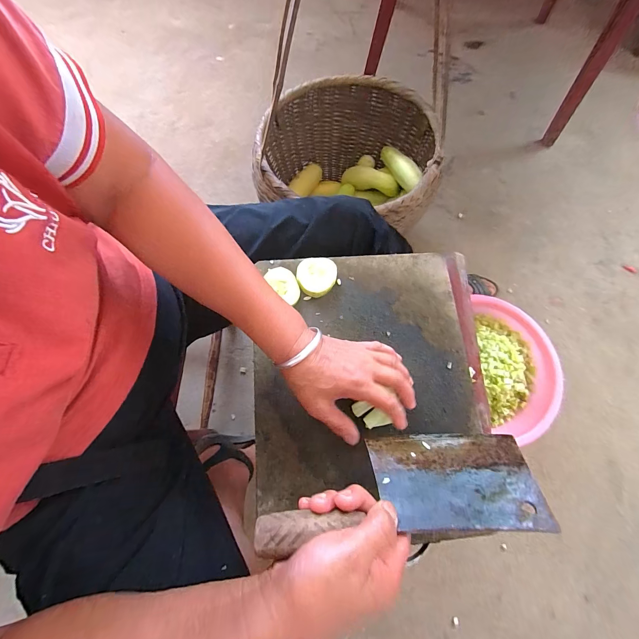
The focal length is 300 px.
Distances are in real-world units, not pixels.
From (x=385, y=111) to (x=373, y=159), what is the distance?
0.120 meters

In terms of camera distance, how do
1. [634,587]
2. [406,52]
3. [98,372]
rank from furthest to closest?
[406,52] > [634,587] > [98,372]

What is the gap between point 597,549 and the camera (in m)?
0.654

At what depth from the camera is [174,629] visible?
210mm

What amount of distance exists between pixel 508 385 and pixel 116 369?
74.9cm

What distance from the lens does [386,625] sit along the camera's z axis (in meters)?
0.637

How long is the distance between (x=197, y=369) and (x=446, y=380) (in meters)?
0.607

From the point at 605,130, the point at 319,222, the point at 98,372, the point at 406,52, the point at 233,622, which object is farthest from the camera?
the point at 406,52

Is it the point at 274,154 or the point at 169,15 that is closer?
the point at 274,154

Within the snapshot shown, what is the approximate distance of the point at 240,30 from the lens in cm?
116.0

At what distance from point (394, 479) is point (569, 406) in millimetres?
744

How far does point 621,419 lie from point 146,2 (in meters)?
2.053

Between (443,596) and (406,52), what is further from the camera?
(406,52)

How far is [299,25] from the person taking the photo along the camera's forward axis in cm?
109.2

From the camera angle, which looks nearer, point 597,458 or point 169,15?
point 597,458

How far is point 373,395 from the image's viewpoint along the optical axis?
315mm

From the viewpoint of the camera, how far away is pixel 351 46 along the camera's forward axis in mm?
1101

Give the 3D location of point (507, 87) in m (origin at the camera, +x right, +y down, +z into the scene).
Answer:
(0.677, -0.832, 1.096)

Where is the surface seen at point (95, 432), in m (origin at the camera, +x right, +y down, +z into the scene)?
(-0.222, 0.112, 0.302)

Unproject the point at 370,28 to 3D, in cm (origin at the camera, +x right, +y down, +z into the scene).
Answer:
(19.5, -111.3, 116.8)

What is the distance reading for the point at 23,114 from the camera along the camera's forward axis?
166 millimetres

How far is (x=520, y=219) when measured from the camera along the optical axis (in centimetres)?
92.3

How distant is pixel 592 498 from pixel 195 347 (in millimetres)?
1002
